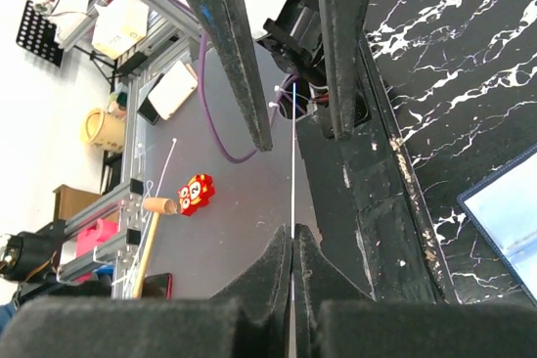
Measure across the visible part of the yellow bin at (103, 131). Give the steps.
True span ≈ 20.7 cm
Edges: (99, 147), (109, 115)
Span in the image = sqrt((109 - 99)^2 + (147 - 115)^2) = 34 px
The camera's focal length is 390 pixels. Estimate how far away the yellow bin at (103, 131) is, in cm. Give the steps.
Depth = focal length * true span / span in the image = 390 * 20.7 / 34 = 237.4 cm
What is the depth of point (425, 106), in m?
0.454
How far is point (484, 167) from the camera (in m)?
0.392
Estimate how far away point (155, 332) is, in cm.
3.2
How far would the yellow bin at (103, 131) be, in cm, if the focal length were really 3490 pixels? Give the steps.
Depth = focal length * true span / span in the image = 3490 * 20.7 / 34 = 2124.8 cm
